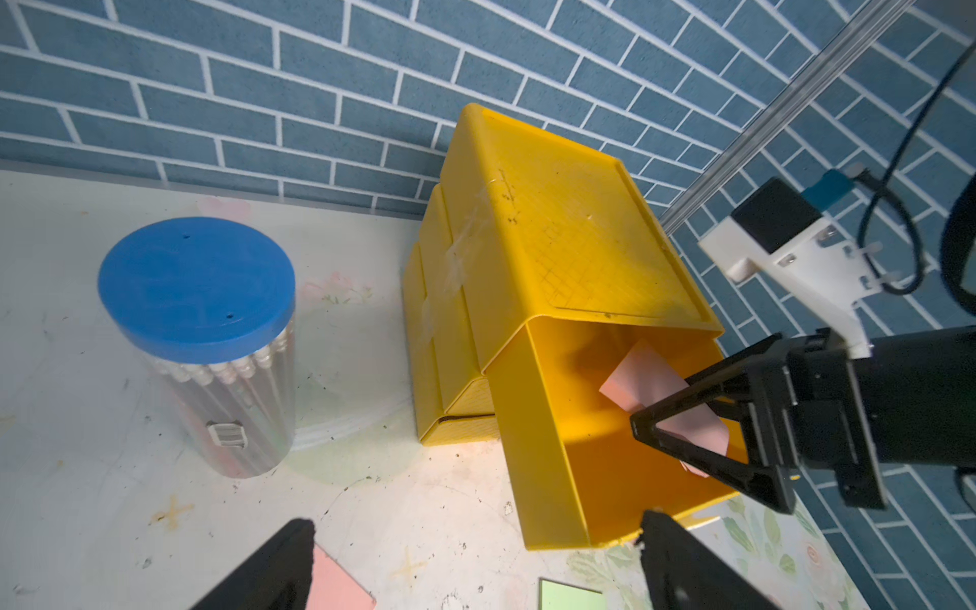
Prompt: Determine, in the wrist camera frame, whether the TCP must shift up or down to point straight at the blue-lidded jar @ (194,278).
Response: up

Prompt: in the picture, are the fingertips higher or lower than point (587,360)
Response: lower

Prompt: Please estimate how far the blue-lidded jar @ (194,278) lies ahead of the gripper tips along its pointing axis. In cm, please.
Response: ~7.7 centimetres

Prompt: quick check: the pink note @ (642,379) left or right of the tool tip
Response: right

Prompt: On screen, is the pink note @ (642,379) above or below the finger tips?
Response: above

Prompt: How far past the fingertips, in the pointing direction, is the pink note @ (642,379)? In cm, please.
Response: ~11.7 centimetres

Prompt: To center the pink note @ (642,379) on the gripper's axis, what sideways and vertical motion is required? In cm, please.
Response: 10.5 centimetres to the right / 3.8 centimetres down

